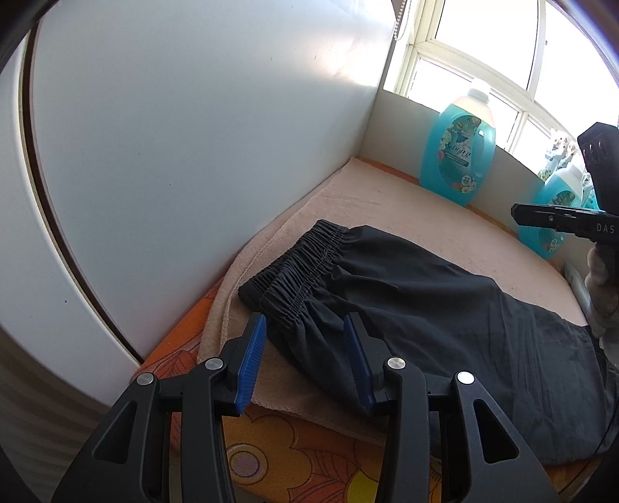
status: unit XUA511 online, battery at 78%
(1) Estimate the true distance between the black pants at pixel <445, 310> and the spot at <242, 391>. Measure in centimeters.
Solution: About 17.4 centimetres.
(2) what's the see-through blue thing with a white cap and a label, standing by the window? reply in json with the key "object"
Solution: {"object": "plastic bottle"}
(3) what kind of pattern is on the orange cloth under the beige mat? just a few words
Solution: a floral pattern
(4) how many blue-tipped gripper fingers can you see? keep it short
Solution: two
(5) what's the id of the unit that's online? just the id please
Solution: XUA511
